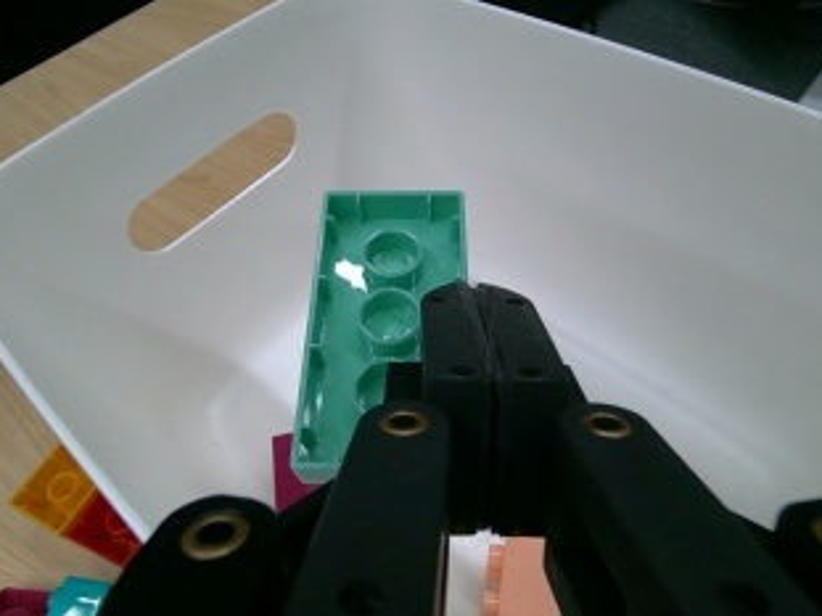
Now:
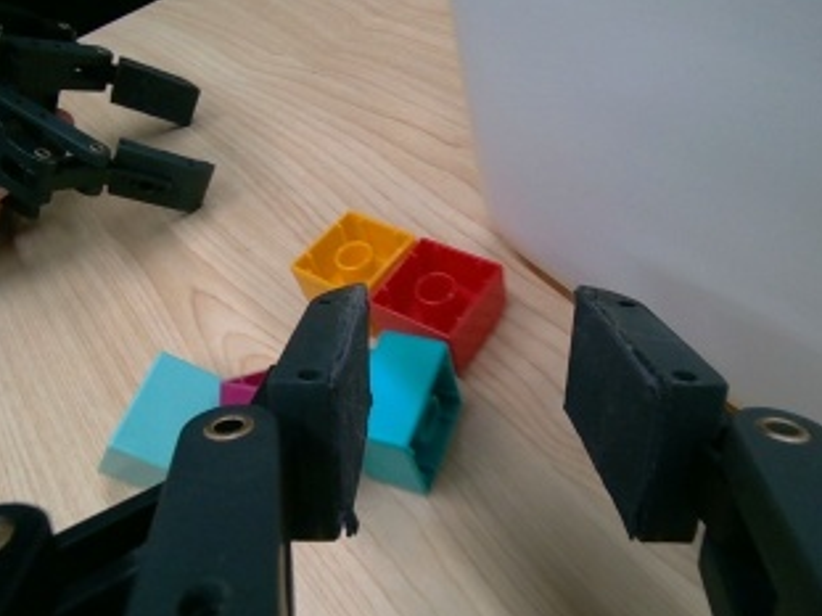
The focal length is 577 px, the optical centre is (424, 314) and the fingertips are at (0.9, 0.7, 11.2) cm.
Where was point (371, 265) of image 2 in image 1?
[76, 496]
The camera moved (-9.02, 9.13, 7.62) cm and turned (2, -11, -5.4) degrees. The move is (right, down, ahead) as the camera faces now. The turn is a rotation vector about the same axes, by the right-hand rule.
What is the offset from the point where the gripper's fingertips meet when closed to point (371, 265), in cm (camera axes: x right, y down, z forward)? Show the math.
Match in image 1: (76, 496)
Lens distortion: small
With the camera's turn undone = (76, 496) rotated by (-2, 11, 5.4) degrees = (196, 475)
Disparity in y = 475 - 265 = 210 px
Pixels from centre = 475 - 314 = 161 px
Depth = (focal length * move down - pixels from centre * move ahead) / disparity = (577 * 9.13 - 161 * 7.62) / 210 = (5268.01 - 1226.82) / 210 = 4041.19 / 210 = 19.2 cm
Right of the camera = (x - centre x) * depth / focal length = (371 - 424) * 19.2 / 577 = -1.8 cm
Down from the camera = (y - centre y) * depth / focal length = (265 - 314) * 19.2 / 577 = -1.6 cm
Offset = (right, down, depth) - fingertips = (-1.8, -1.6, 19.2) - (0.9, 0.7, 11.2) = (-2.7, -2.3, 8.0) cm
If I closed now, would that point be between the fingertips? no
